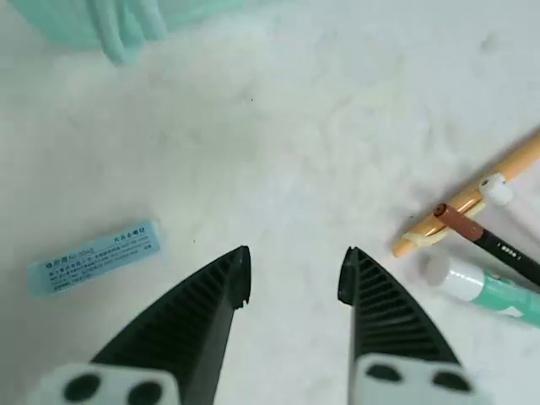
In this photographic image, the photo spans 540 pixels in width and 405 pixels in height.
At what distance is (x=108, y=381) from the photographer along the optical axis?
71 millimetres

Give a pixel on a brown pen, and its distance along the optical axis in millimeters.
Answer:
(494, 245), 200 millimeters

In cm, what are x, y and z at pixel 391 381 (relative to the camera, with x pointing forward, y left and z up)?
(7.3, -2.2, -3.4)

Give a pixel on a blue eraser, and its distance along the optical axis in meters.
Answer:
(94, 257), 0.176 meters

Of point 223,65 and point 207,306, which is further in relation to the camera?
point 223,65

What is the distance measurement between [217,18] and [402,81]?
0.109m

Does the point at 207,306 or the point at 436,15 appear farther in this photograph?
the point at 436,15

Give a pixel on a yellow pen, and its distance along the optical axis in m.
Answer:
[473, 198], 0.210 m

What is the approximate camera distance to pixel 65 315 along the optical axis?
0.597ft

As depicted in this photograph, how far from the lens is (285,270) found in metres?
0.200

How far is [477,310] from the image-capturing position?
0.216 meters

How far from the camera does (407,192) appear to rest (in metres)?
0.215

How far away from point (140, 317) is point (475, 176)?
0.201 metres

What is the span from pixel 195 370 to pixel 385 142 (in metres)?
0.171

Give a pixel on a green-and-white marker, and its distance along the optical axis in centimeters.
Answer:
[494,294], 19.6 centimeters

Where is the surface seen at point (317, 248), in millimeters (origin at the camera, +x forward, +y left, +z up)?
(204, -21, -25)

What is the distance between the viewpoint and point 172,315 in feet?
0.315

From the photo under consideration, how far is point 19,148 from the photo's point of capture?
0.184 meters

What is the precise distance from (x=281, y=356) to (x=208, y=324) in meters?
0.115

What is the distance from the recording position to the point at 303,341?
19.9 centimetres
